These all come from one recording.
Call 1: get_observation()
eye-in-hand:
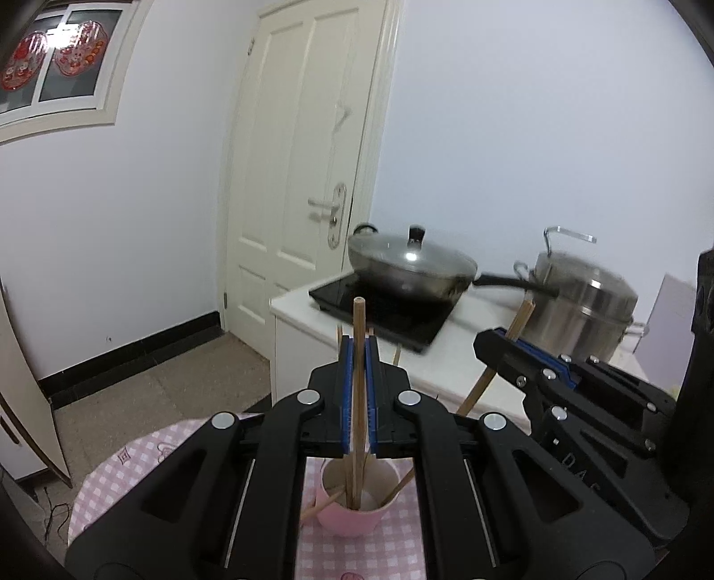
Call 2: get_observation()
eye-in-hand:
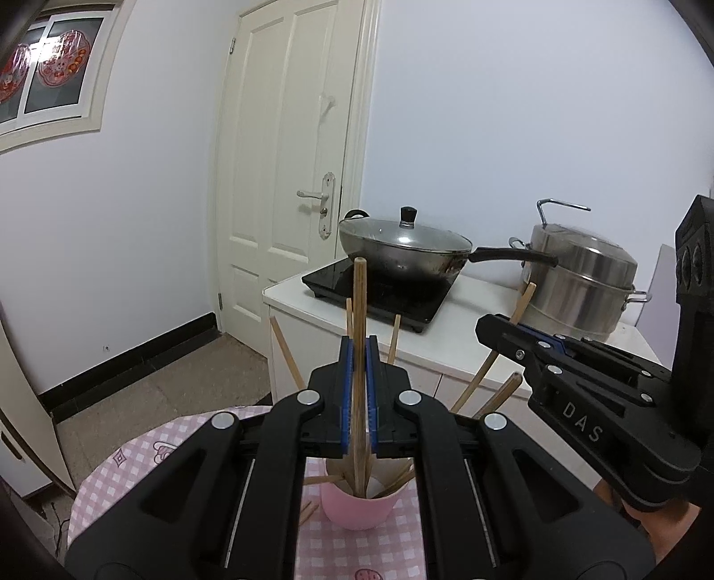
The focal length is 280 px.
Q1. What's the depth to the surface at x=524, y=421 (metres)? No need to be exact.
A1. 0.35 meters

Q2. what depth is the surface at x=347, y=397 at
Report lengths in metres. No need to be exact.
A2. 0.08 meters

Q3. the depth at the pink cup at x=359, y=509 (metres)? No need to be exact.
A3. 0.17 meters

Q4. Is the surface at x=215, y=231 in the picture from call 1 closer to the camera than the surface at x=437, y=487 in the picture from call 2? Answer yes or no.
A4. no

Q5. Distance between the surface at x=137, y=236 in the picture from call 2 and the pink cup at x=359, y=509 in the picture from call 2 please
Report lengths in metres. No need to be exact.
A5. 1.48 meters

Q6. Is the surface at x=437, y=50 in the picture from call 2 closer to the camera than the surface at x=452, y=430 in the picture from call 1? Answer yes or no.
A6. no

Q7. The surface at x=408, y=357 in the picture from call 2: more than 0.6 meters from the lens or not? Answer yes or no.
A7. no

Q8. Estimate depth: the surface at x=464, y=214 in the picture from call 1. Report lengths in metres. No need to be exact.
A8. 0.79 meters

